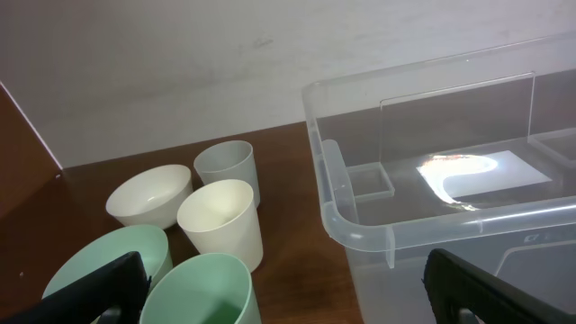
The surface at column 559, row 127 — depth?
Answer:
roughly 15.7in
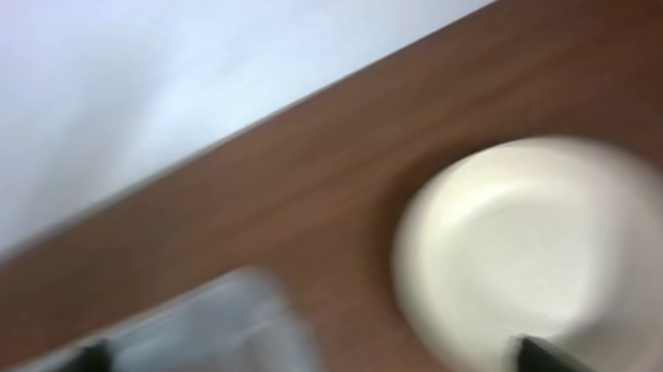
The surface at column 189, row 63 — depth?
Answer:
roughly 15.7in
